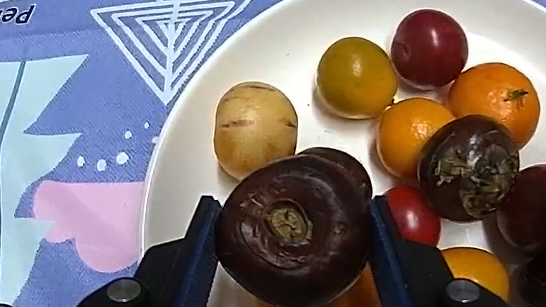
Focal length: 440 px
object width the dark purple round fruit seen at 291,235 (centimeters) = 4.0
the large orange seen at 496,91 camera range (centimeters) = 17.3
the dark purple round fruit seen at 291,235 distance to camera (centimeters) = 10.5
